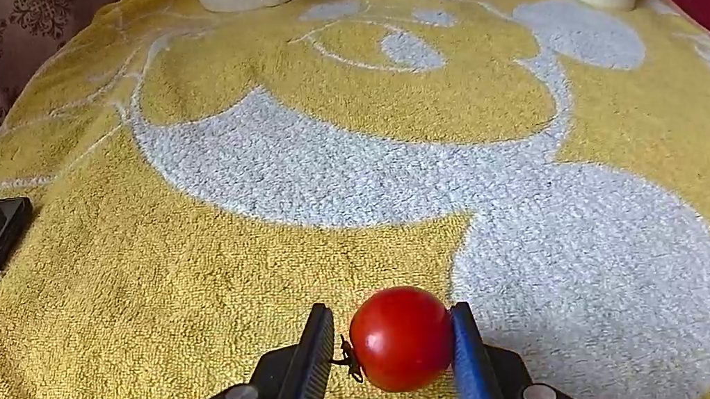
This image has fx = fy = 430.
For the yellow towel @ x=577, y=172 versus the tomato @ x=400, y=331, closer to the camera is the tomato.
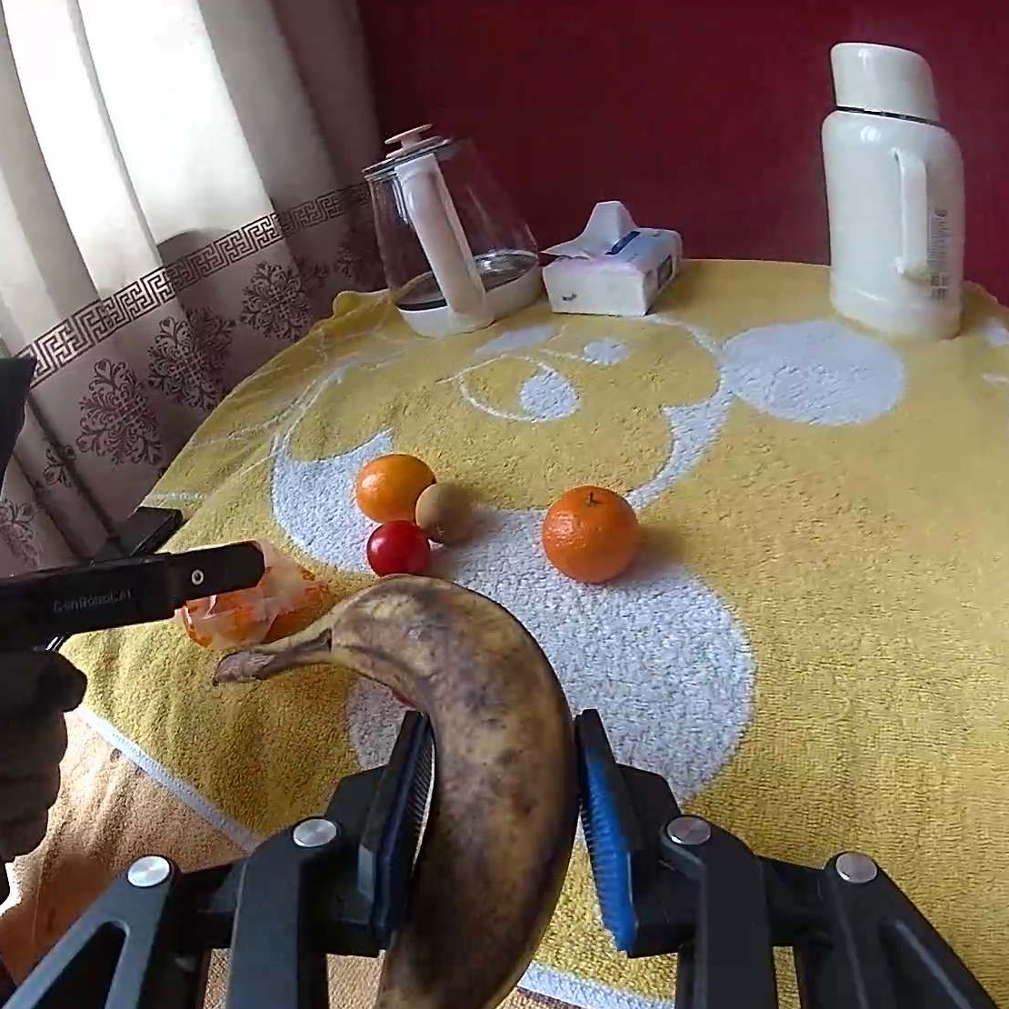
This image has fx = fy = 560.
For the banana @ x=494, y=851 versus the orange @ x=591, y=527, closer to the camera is the banana.
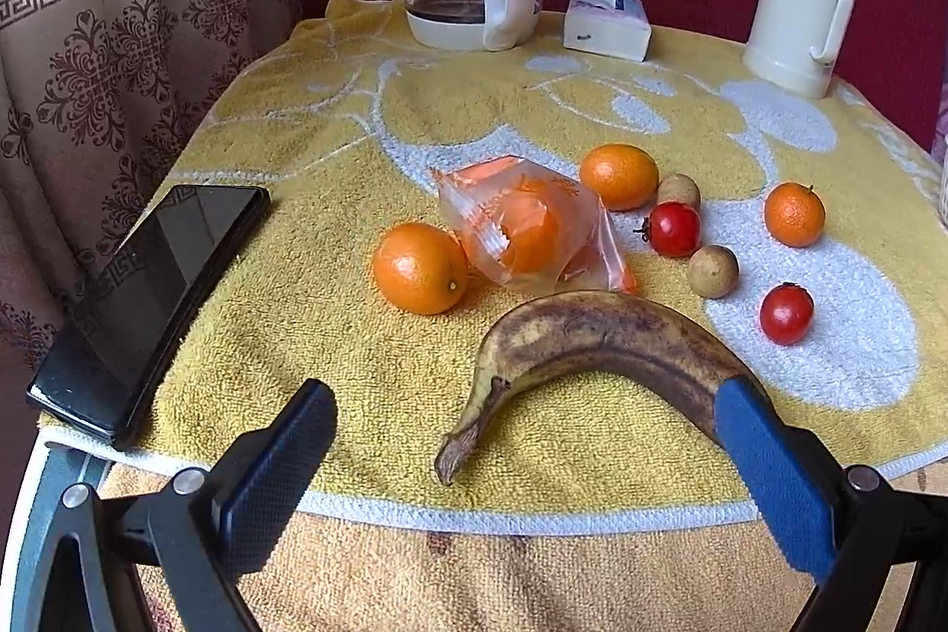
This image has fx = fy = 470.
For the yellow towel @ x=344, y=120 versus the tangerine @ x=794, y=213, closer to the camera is the tangerine.
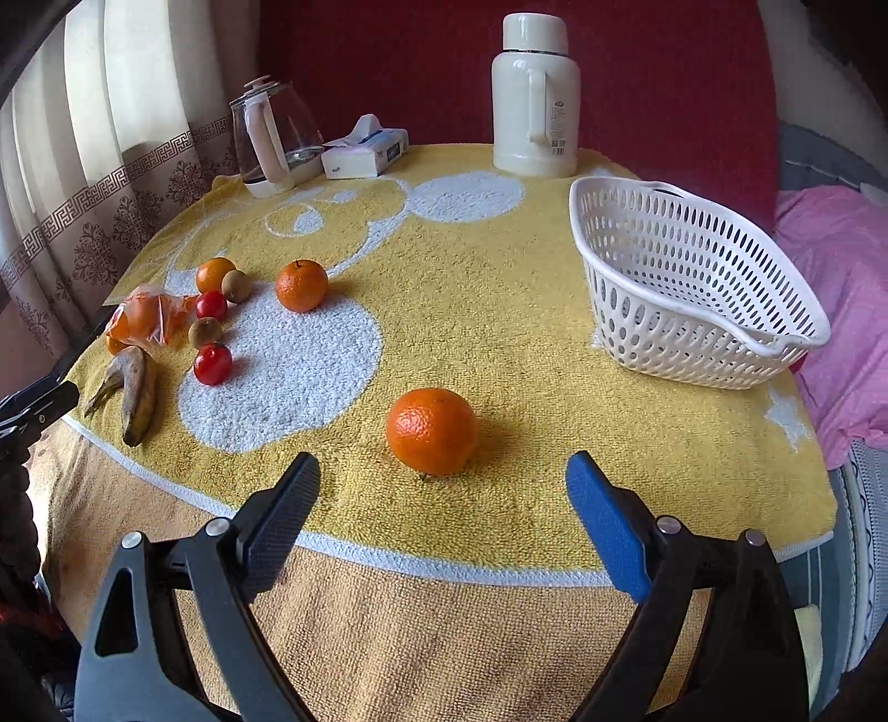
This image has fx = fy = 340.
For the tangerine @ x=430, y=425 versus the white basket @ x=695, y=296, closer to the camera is the tangerine.
